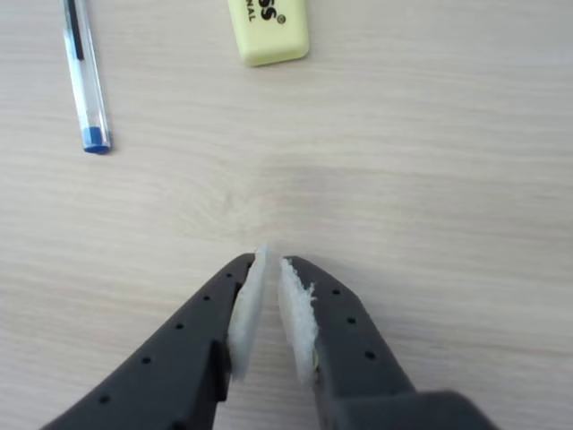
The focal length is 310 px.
Query: What's the range from the camera to the blue pen in m? Return JSON.
Result: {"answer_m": 0.140}
Query: Calculate the distance from point column 414, row 301 to point column 321, row 215. (Unit: m) Return JSON.
Result: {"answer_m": 0.051}
Query: From where this photo was taken, how far away is point column 494, row 315 in m? Return JSON.
Result: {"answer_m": 0.124}
Query: Do you have the bare counter in sight? Return JSON.
Result: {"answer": true}
Query: Where in the image can you see a can? Return JSON.
Result: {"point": null}
Query: Give a pixel on the yellow highlighter, and its distance along the optical axis in m. Return JSON.
Result: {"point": [269, 31], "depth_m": 0.125}
